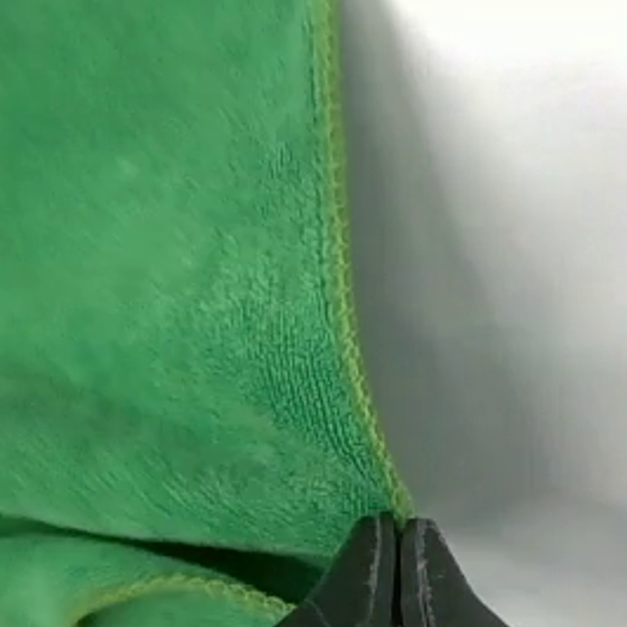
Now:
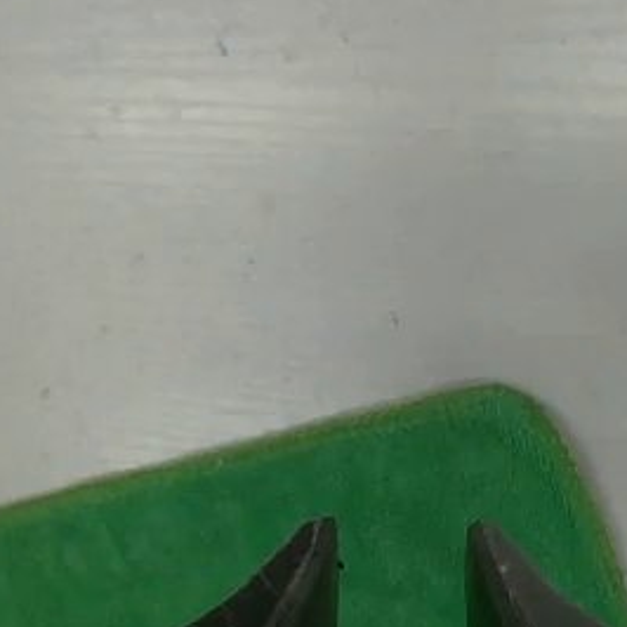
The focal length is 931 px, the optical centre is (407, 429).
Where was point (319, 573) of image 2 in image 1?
on the gripper
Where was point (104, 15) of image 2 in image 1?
out of view
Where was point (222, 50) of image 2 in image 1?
out of view
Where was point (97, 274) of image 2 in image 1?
out of view
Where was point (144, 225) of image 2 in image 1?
out of view
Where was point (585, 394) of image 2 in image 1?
out of view
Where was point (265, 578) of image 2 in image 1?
on the gripper
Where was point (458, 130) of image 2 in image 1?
out of view
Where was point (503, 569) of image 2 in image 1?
on the gripper
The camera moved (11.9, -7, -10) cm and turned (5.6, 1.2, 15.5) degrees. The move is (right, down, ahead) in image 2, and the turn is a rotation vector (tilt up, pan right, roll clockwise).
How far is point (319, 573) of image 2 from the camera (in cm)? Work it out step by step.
In image 1: it moves with the camera, so can't triangulate
Estimated depth ≈ 12.0 cm
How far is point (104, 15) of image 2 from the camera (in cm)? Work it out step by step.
In image 1: out of view, so can't triangulate
Estimated depth ≈ 22.4 cm
